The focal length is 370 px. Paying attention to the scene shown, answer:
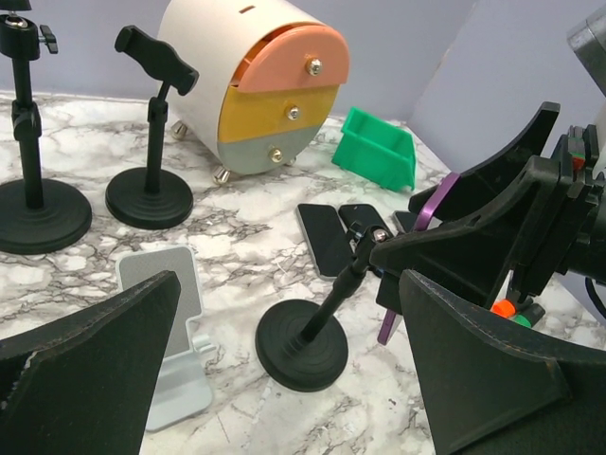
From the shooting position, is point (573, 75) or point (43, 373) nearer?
point (43, 373)

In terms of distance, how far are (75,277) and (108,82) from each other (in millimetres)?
400

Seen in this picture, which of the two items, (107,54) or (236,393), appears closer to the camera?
(236,393)

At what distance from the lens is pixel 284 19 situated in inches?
17.72

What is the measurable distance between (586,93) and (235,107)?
2.191 feet

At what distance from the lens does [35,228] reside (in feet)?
1.331

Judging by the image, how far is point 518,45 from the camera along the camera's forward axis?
0.784 m

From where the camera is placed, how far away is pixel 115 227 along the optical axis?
0.462m

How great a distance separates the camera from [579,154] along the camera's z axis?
180 millimetres

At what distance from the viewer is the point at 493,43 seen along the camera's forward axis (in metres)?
0.827

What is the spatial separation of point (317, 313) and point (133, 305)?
292 mm

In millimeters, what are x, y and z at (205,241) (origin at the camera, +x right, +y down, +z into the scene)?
(-134, 12, 497)

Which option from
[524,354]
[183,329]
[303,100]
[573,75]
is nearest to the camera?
[524,354]

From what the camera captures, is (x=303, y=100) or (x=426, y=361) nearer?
(x=426, y=361)

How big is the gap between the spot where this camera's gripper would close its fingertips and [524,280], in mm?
146

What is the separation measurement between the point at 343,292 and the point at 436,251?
13.8cm

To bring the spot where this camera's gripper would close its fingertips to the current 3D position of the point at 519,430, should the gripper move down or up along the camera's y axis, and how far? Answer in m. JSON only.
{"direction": "down", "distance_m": 0.018}

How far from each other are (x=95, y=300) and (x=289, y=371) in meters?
0.219

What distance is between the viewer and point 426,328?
0.117 metres

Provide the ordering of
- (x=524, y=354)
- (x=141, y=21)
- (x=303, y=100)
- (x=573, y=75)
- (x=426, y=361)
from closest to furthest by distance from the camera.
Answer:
1. (x=524, y=354)
2. (x=426, y=361)
3. (x=303, y=100)
4. (x=141, y=21)
5. (x=573, y=75)

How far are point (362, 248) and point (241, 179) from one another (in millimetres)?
350

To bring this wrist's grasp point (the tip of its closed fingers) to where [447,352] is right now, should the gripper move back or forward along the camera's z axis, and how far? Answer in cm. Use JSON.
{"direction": "back", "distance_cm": 4.8}

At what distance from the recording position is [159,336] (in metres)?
0.129

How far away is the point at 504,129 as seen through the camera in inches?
32.68

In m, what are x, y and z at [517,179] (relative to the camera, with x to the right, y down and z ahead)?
(0.103, -0.026, 0.179)

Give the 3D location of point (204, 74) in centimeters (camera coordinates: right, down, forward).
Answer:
(-12.8, -19.9, 46.6)

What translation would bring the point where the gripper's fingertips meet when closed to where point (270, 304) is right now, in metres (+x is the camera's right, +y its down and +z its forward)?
(-0.038, 0.071, 0.314)
